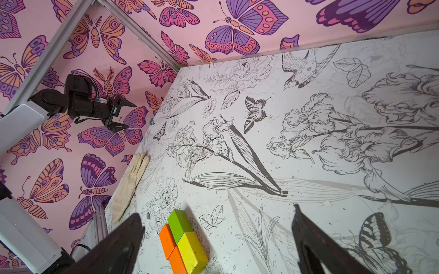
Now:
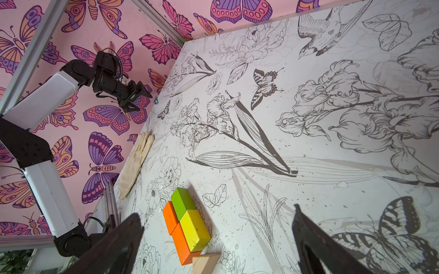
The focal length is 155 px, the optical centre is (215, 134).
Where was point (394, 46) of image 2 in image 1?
[359, 84]
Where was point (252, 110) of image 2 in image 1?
[244, 134]
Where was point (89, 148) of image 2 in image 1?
[81, 170]
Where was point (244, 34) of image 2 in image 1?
[235, 65]
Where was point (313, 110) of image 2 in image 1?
[298, 135]
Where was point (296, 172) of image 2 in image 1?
[287, 192]
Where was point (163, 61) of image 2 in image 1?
[159, 84]
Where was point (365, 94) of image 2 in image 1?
[340, 123]
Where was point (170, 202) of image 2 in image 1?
[167, 224]
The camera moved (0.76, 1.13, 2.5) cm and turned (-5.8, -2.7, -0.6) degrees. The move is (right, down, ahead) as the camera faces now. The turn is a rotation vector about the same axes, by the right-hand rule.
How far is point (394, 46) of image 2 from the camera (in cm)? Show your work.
Match in image 1: (359, 84)
Lens distortion: small, but non-square pixels can throw off triangulation
Depth ~ 19.9 cm
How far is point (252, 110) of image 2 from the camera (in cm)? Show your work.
Match in image 1: (244, 134)
Lens distortion: small
With the camera's turn undone = (244, 134) rotated by (5.8, 2.7, 0.6) degrees = (252, 119)
Parallax in y = 119 - 110 = 9 px, too small to triangulate
Depth ~ 31.9 cm
